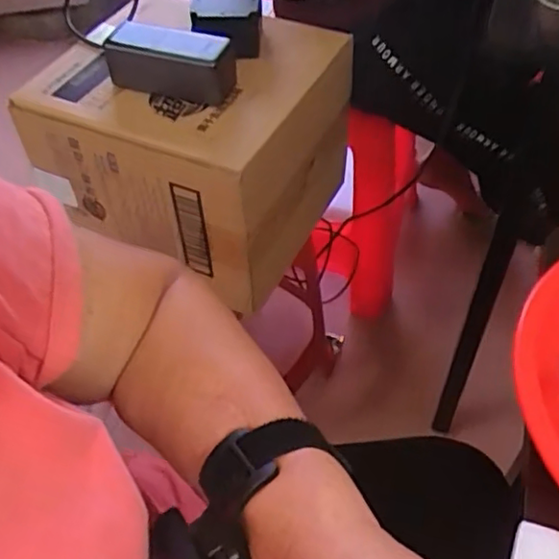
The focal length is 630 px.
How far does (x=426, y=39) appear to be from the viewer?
909 millimetres

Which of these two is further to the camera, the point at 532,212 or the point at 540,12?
the point at 532,212

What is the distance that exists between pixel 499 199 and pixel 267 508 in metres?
0.959

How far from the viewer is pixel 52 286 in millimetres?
294

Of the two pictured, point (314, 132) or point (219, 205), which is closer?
point (219, 205)

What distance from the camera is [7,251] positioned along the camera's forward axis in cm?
27.6

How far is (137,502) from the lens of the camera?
0.945 feet

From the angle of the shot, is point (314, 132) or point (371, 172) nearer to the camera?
point (314, 132)

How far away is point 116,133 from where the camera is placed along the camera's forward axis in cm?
64.0

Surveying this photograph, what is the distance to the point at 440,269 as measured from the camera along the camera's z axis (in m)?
1.459

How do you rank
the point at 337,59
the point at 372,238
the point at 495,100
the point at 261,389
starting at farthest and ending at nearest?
the point at 372,238 > the point at 495,100 > the point at 337,59 > the point at 261,389

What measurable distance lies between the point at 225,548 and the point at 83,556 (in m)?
0.058

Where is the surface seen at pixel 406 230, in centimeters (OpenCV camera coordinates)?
(30.4, -11.8, 150.7)

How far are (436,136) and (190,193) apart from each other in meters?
0.520

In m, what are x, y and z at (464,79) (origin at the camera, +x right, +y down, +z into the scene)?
(0.265, -0.287, 0.909)

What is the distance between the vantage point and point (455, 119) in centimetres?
96.1

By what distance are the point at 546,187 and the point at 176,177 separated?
666 millimetres

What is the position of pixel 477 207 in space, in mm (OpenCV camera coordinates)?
(449, -162, 1425)

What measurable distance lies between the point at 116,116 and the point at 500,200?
2.325 feet

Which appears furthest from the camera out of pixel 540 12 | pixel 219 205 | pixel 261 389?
pixel 219 205

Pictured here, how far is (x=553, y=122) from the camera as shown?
2.992 feet

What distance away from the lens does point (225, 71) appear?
650 millimetres

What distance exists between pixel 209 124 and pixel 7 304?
413mm
